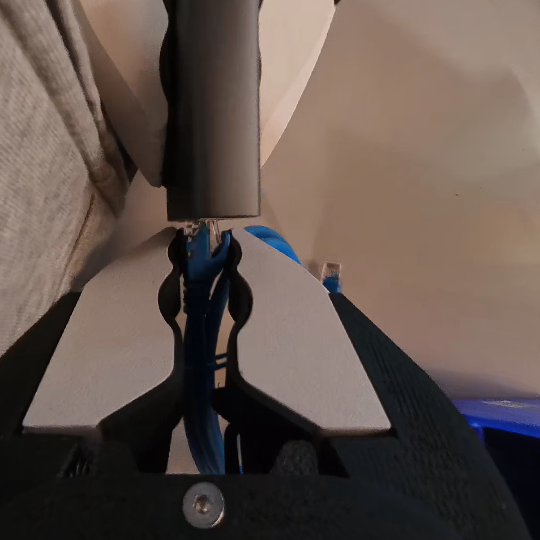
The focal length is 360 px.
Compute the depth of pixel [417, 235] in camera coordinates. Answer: Approximately 0.295 metres.
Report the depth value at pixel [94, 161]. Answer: Approximately 0.091 metres.
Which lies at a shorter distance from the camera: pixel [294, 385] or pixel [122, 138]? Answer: Pixel [294, 385] is the nearer one.
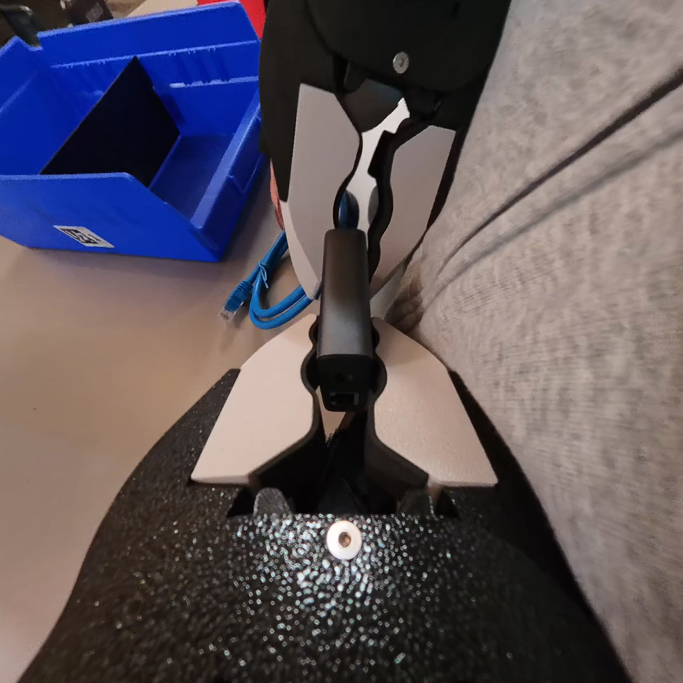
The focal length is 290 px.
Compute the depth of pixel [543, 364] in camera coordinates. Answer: Approximately 0.064 metres.
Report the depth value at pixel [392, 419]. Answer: Approximately 0.077 metres.
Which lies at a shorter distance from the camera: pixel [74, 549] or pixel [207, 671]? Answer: Pixel [207, 671] is the nearer one.
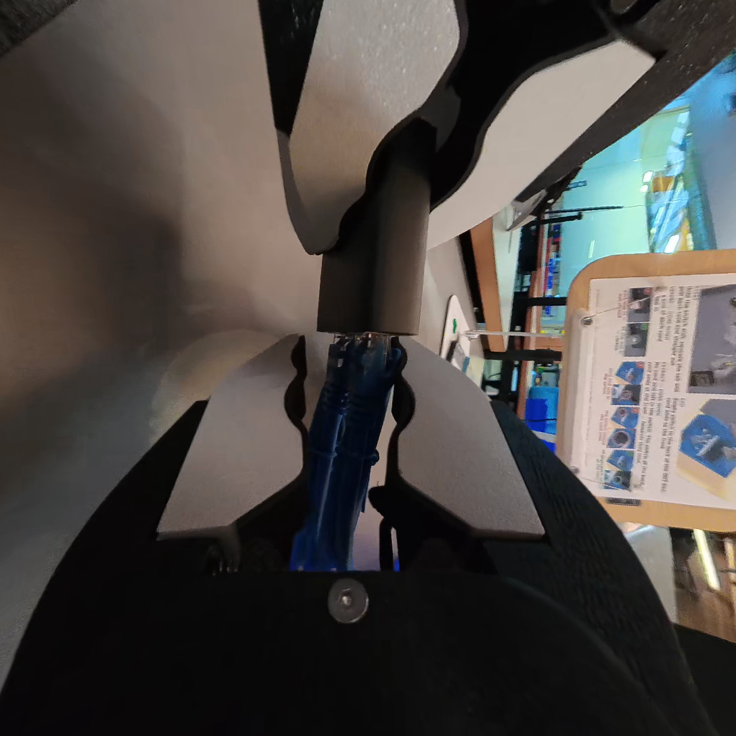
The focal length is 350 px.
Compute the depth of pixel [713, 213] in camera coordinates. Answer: Approximately 3.909 metres.
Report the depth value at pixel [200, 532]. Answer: Approximately 0.062 metres.
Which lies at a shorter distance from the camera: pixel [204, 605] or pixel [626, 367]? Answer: Pixel [204, 605] is the nearer one.
